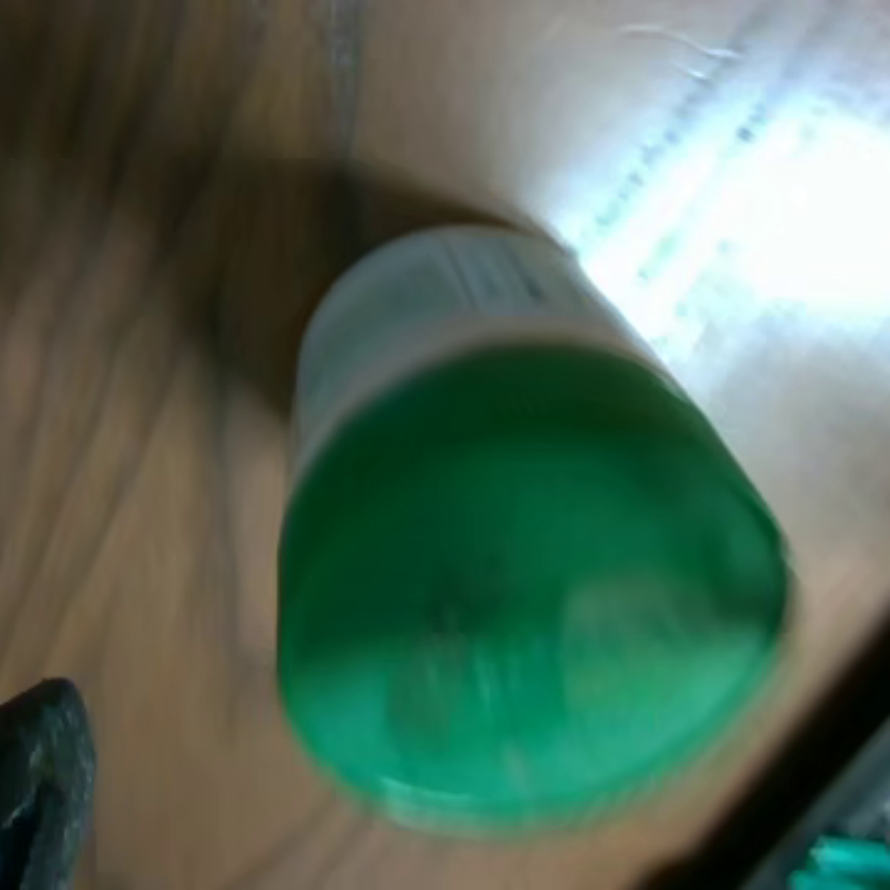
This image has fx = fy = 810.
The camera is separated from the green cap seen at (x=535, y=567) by 87 millimetres.
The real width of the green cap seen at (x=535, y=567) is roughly 60 millimetres.
